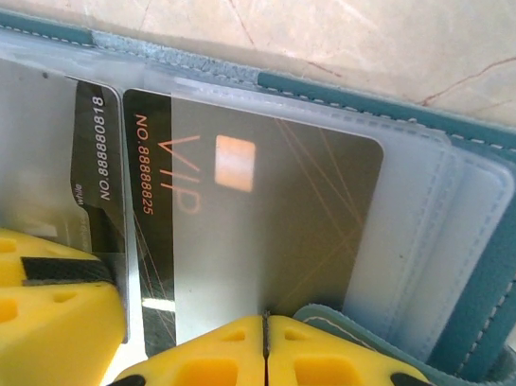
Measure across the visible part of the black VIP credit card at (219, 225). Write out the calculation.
Actual span ≈ 5.1 cm
Endpoints: (135, 209), (356, 253)
Span in the image = sqrt((356 - 135)^2 + (253 - 209)^2) = 225 px
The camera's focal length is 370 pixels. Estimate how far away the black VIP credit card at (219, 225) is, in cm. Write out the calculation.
Depth = focal length * actual span / span in the image = 370 * 5.1 / 225 = 8.4 cm
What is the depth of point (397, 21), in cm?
6.1
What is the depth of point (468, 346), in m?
0.07
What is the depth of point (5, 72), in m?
0.09
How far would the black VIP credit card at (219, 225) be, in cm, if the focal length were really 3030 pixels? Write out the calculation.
Depth = focal length * actual span / span in the image = 3030 * 5.1 / 225 = 68.7 cm
